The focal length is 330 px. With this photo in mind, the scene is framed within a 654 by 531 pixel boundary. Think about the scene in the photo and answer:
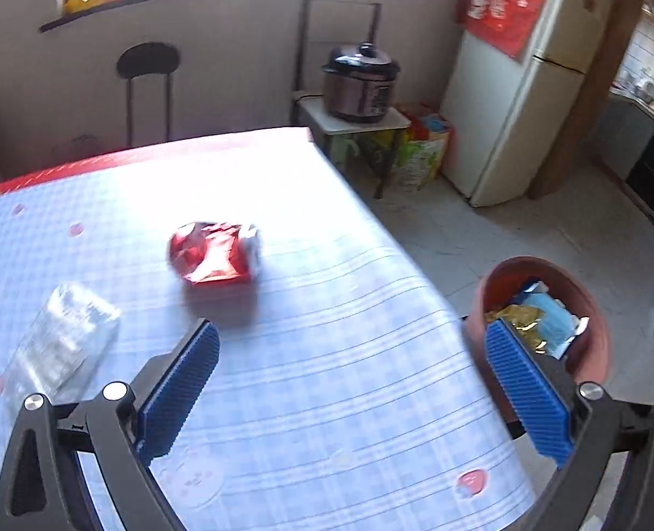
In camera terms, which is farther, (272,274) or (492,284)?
(492,284)

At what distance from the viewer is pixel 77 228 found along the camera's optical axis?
37.9 cm

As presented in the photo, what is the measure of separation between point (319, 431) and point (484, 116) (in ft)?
4.980

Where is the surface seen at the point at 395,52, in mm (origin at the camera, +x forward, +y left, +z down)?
(1340, -315, -1018)

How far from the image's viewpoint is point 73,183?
0.431m

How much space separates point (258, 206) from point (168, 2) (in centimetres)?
102.5

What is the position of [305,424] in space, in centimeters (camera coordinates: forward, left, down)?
(27.8, 2.1, 14.4)

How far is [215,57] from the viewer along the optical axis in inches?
42.17

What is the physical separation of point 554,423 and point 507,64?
4.966ft

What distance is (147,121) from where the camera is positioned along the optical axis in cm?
113.7

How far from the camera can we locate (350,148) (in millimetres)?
1435

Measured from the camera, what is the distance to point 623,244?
161.0 cm

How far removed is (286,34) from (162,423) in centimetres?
141.9

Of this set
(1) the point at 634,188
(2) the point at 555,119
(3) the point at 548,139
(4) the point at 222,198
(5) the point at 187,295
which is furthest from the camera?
(1) the point at 634,188

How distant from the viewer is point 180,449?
0.248 meters

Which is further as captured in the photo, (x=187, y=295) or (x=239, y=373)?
(x=187, y=295)

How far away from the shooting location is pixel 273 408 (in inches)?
11.20

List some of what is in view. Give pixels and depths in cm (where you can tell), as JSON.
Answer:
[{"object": "crumpled clear plastic wrapper", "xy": [61, 348]}, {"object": "blue checked tablecloth", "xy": [299, 397], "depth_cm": 29.4}, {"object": "black high stool", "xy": [148, 59], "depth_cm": 81.3}, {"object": "crushed red can", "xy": [215, 251], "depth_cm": 34.8}]
